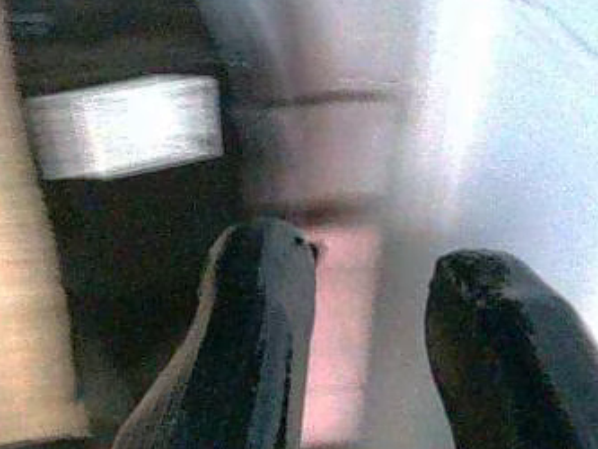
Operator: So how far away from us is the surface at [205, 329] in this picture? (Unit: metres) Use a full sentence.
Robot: From where the picture was taken, the surface at [205, 329] is about 0.072m away.
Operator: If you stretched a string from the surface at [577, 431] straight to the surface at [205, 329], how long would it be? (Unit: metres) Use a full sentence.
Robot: The surface at [577, 431] and the surface at [205, 329] sit about 0.036m from each other.
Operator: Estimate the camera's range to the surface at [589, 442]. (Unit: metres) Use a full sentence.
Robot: The z-distance from the camera to the surface at [589, 442] is 0.063m.
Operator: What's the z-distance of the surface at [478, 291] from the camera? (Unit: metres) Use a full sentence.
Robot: Seen from the camera, the surface at [478, 291] lies at a depth of 0.083m.
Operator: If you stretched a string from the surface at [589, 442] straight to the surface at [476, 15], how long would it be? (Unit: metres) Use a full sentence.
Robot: The real-world distance between the surface at [589, 442] and the surface at [476, 15] is approximately 0.229m.
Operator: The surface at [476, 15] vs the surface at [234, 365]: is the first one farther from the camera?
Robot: Yes
